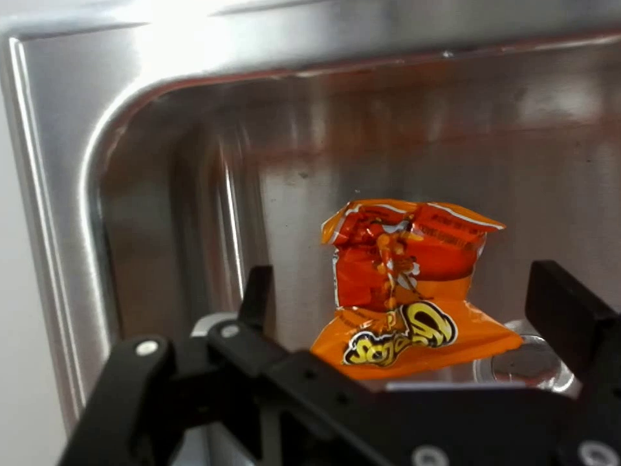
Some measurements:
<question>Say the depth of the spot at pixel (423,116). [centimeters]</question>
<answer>28.4 cm</answer>
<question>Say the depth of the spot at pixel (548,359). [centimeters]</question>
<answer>30.0 cm</answer>
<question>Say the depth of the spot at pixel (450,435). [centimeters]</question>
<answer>8.1 cm</answer>
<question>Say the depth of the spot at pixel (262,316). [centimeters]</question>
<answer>12.7 cm</answer>
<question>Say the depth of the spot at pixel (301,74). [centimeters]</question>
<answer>19.0 cm</answer>
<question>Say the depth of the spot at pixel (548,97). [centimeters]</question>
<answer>27.3 cm</answer>
